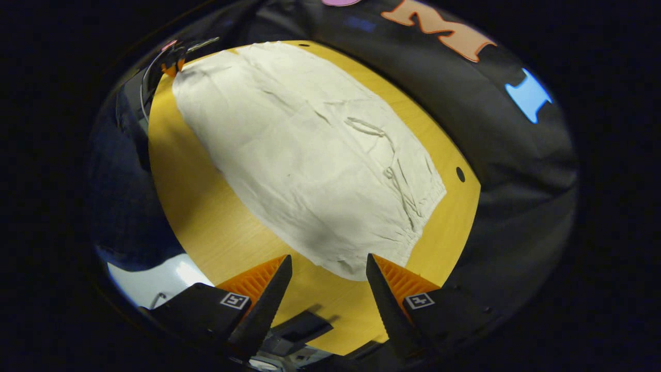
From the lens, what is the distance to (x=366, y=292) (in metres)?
0.208

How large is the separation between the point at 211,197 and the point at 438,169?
486mm

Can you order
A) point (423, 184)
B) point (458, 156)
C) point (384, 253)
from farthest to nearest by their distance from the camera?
point (458, 156)
point (423, 184)
point (384, 253)

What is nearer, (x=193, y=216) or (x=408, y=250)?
(x=193, y=216)

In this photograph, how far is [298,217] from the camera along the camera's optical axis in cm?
21.3

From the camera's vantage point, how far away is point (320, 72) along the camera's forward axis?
339 millimetres

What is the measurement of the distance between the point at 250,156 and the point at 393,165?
9.86 inches

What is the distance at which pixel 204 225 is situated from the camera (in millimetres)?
169

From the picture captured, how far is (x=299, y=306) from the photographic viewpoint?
172 millimetres

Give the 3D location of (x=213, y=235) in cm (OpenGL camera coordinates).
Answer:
(-15.6, -6.8, -17.0)

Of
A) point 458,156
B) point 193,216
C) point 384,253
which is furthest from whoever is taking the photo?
point 458,156

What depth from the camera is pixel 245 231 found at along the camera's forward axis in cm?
18.7

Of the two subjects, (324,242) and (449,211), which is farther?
(449,211)

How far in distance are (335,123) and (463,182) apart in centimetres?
45.1

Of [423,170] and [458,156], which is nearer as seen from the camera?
[423,170]

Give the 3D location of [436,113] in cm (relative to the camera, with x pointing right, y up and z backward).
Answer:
(37.4, 30.9, -43.8)

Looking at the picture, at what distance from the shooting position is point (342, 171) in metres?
0.254

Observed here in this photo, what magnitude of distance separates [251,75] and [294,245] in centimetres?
42.5

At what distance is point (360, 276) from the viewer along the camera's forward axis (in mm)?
213

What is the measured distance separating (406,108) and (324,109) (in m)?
0.298

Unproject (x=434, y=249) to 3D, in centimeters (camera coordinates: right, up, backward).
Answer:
(21.7, -14.0, -27.7)

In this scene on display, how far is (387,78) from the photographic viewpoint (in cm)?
46.9

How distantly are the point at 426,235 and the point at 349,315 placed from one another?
0.222m
